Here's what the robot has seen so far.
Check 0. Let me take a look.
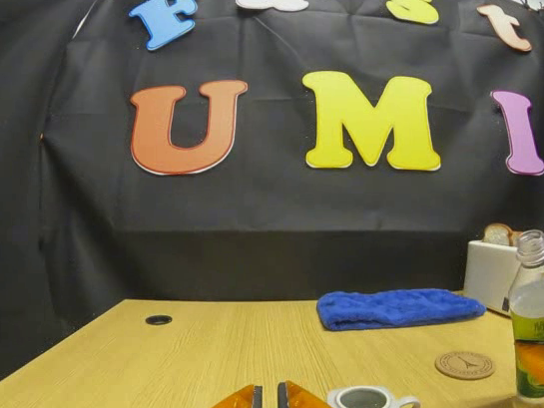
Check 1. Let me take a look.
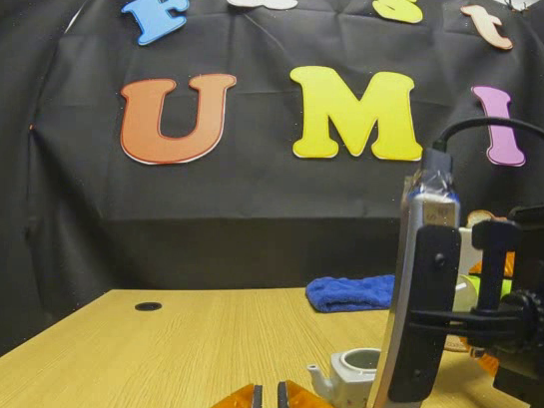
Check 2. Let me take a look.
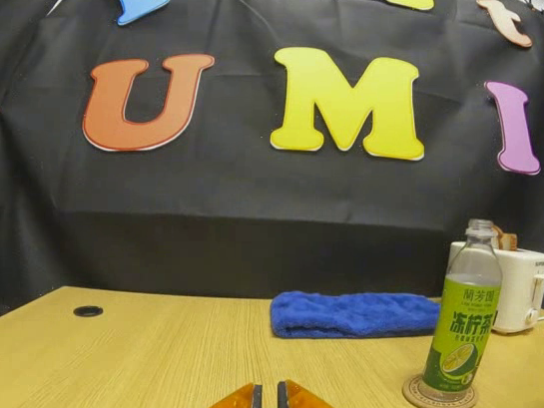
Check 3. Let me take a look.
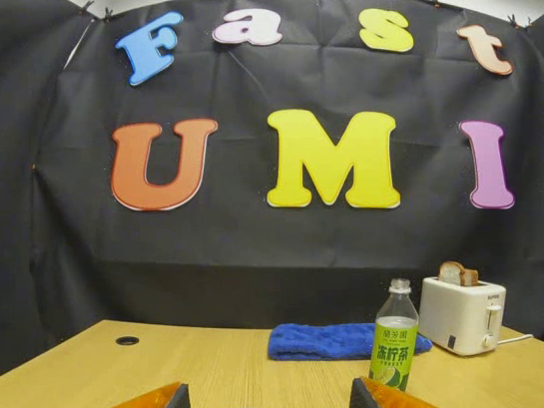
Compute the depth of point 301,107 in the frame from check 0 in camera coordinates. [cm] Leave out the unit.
74.1
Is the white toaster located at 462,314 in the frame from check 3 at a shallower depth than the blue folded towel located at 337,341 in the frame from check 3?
yes
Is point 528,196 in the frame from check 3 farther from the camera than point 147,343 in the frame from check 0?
yes
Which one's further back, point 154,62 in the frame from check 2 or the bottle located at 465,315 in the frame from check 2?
point 154,62 in the frame from check 2
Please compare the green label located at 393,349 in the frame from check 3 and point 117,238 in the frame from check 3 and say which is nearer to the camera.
green label located at 393,349 in the frame from check 3
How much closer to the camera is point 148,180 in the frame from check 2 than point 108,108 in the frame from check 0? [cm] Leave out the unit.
13.9
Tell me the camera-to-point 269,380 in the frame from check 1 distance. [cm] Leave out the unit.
27.9
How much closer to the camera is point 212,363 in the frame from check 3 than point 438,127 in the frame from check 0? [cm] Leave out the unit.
20.9
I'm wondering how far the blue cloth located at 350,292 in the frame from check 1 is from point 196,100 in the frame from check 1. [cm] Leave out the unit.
62.6
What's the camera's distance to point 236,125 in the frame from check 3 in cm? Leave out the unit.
82.3
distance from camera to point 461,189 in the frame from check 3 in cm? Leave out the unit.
74.0
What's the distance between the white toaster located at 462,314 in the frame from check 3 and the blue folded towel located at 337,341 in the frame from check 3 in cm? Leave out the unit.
25.9
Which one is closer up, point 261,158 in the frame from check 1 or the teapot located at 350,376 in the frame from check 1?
teapot located at 350,376 in the frame from check 1
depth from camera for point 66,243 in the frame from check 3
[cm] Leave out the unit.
76.9
